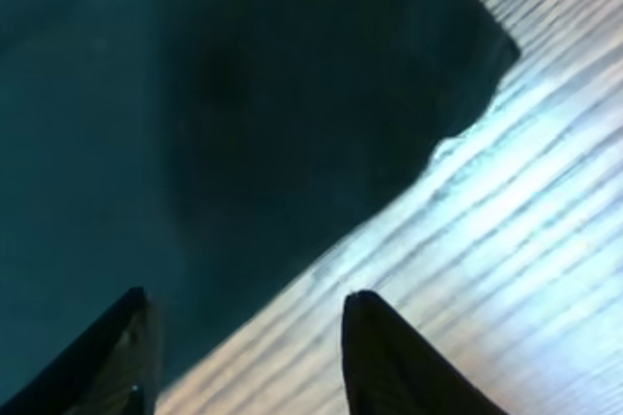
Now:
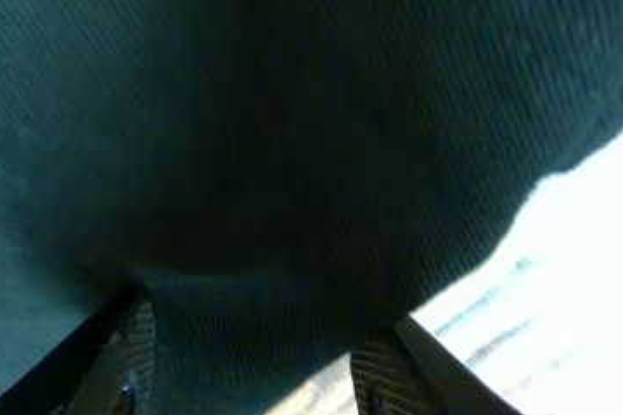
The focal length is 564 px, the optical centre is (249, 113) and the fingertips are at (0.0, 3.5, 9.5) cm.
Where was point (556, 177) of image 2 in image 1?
[448, 139]
